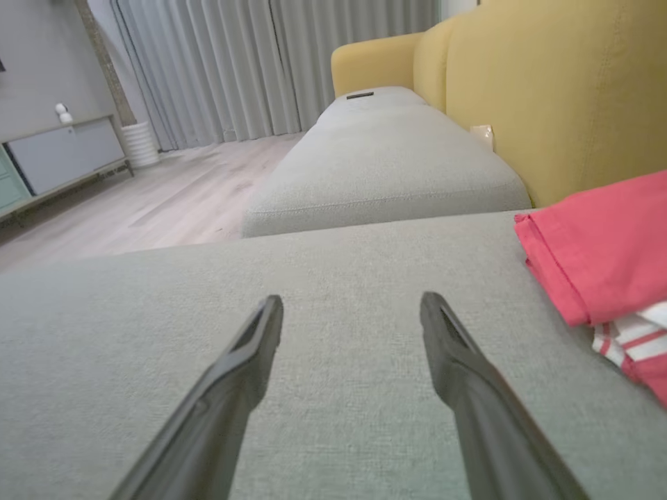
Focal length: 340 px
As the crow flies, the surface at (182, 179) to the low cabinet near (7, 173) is 95.9 centimetres.
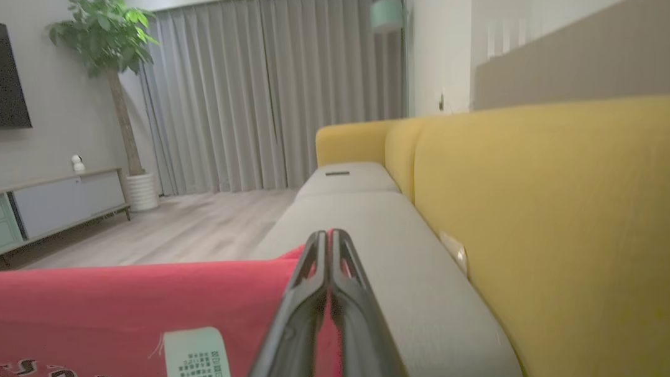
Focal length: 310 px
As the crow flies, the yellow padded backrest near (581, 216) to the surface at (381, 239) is 51.7 centimetres.
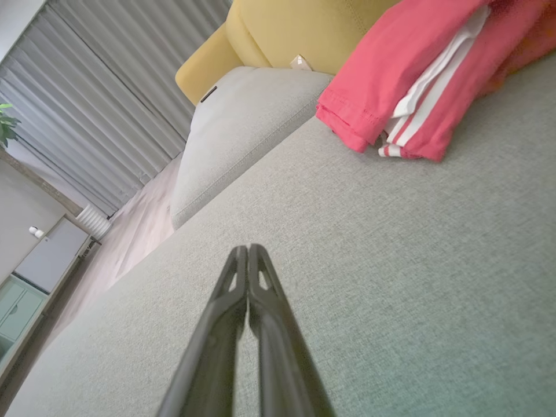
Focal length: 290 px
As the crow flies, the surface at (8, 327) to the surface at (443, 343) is 256.9 centimetres.
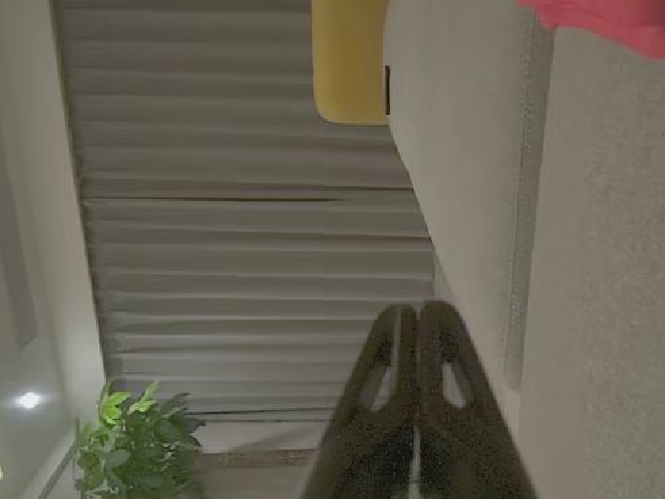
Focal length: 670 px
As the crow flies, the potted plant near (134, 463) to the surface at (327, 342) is 134.6 centimetres.
